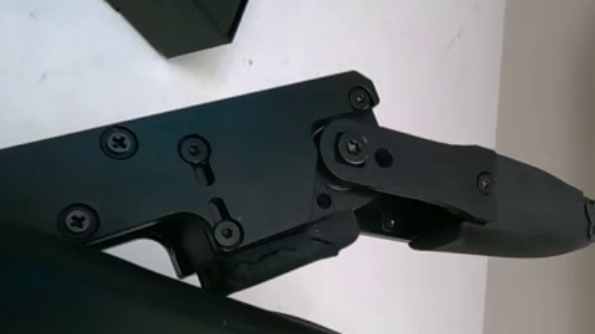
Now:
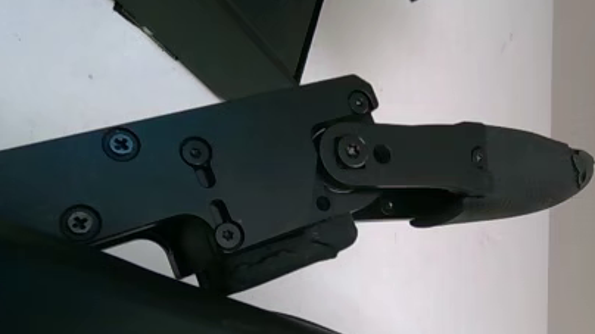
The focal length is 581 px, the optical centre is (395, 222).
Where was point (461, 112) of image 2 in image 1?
[408, 102]
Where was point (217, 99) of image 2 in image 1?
[157, 54]
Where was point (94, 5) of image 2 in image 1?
out of view
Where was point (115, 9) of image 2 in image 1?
out of view
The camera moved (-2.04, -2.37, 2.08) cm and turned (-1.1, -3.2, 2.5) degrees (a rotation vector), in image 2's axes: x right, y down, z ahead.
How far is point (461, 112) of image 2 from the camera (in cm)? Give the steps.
In image 1: (408, 102)
Lens distortion: small
Without the rotation = (408, 102) rotated by (1.1, 3.2, -2.5) degrees = (435, 89)
Shift in x = 435 − 461 = -26 px
Pixels from centre = 435 − 395 = 40 px
Depth = (focal length × move right − pixels from centre × move ahead) / shift = (581 × (-2.04) − 40 × 2.08) / (-26) = (-1185.24 − 83.2) / (-26) = -1268.44 / (-26) = 48.8 cm
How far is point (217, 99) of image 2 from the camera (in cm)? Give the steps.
In image 1: (157, 54)
Lens distortion: small
Without the rotation = (157, 54) rotated by (1.1, 3.2, -2.5) degrees = (186, 55)
Shift in y = 55 − 99 = -44 px
Pixels from centre = 55 − 222 = -167 px
Depth = (focal length × move down − pixels from centre × move ahead) / shift = (581 × (-2.37) − (-167) × 2.08) / (-44) = (-1376.97 − (-347.36)) / (-44) = -1029.61 / (-44) = 23.4 cm
